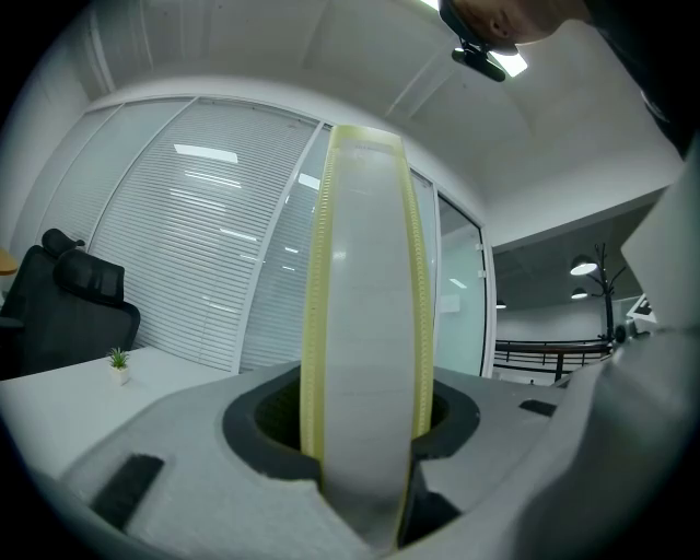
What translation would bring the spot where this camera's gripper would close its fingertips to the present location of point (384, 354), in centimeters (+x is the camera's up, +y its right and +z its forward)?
(2.6, 0.5, -5.5)

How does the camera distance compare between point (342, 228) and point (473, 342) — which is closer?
point (342, 228)

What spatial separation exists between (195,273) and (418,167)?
1.832 m

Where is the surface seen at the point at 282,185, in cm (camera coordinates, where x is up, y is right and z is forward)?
(50.2, -35.6, 78.1)

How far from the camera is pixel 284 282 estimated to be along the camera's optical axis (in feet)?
2.344

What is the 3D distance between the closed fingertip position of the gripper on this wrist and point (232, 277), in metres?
0.734

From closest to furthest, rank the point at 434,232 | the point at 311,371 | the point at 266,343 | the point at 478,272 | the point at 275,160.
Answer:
the point at 311,371
the point at 266,343
the point at 275,160
the point at 434,232
the point at 478,272

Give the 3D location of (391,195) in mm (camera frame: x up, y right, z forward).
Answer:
(39, 20, 71)

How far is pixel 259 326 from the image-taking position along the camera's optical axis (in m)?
0.643

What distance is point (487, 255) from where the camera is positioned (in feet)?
5.226

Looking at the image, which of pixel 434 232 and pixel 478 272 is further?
pixel 478 272

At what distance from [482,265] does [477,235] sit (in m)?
0.383

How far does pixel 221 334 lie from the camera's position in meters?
0.574

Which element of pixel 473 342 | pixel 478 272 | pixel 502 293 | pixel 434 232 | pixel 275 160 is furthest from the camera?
pixel 502 293

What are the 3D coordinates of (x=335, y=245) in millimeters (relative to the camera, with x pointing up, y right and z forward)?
(13, -6, 64)

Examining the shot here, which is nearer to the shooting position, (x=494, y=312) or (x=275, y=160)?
(x=275, y=160)

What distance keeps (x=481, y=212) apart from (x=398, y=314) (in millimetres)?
2533

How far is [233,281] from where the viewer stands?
2.065 feet

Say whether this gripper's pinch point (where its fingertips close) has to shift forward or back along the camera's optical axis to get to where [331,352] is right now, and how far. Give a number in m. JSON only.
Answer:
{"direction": "back", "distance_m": 0.054}

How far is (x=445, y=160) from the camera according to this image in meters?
1.609

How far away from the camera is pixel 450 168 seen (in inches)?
62.80

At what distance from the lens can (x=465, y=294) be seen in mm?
1389

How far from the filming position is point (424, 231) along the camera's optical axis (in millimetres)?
1164

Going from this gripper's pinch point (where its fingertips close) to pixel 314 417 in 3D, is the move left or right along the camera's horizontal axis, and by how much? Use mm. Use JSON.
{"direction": "left", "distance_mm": 21}

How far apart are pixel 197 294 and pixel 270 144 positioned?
938 mm

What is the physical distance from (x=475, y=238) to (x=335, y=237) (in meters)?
2.232

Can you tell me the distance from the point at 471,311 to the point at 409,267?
1811 millimetres
